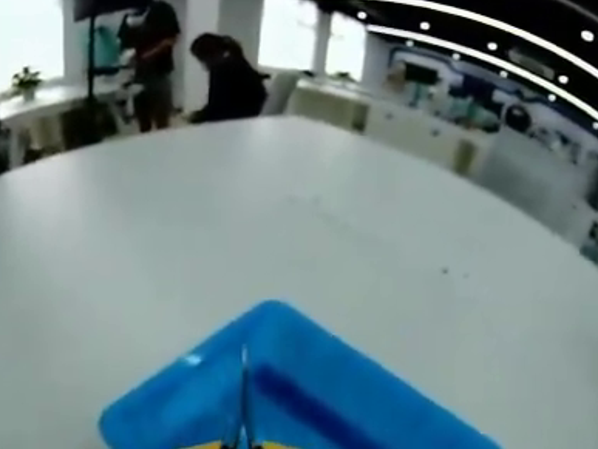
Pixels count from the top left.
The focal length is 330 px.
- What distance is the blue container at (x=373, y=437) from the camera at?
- 16.2 cm
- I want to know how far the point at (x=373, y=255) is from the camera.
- 36.7 cm
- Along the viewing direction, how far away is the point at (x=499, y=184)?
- 124.3 cm
